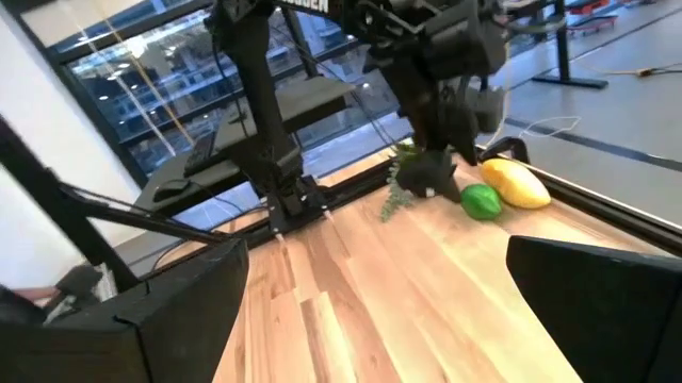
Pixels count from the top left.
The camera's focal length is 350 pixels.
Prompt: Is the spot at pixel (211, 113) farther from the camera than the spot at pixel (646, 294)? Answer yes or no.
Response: Yes

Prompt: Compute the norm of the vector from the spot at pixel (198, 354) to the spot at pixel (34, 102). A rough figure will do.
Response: Approximately 3.7m

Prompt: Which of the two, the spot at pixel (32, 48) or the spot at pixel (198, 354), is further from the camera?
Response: The spot at pixel (32, 48)

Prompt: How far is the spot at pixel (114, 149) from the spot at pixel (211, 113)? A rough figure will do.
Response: Approximately 1.0m

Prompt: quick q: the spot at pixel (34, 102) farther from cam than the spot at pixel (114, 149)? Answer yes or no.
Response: No

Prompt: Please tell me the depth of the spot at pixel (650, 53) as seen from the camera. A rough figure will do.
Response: Approximately 2.8m

